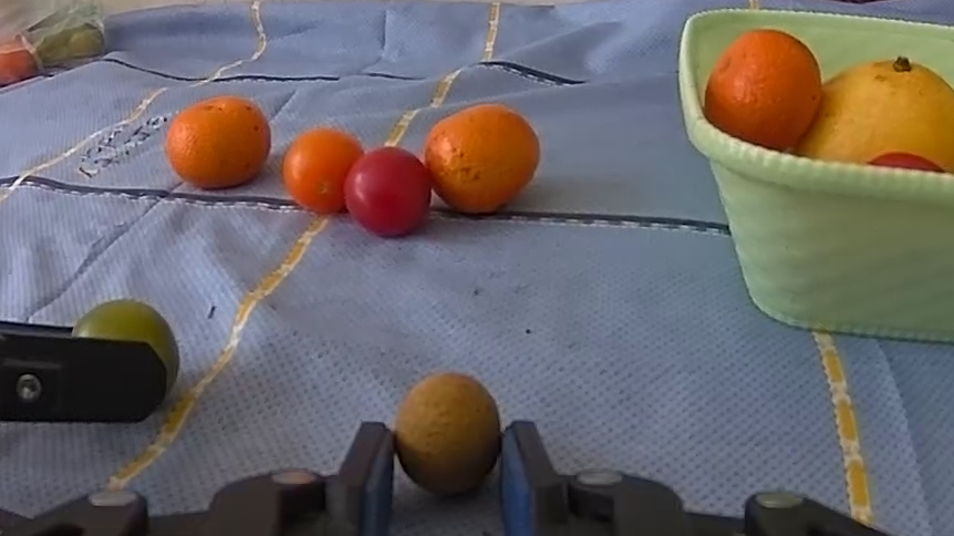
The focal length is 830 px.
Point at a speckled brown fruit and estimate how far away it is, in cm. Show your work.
Location: (448, 445)
Opposite edges: (446, 372), (446, 497)
Span in pixels = 497 − 372 = 125 px
Real span ≈ 2.3 cm
Depth = focal length × real span / span in pixels = 830 × 2.3 / 125 = 15.3 cm
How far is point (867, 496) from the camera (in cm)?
15.1
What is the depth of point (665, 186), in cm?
28.4
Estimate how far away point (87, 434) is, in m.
0.186
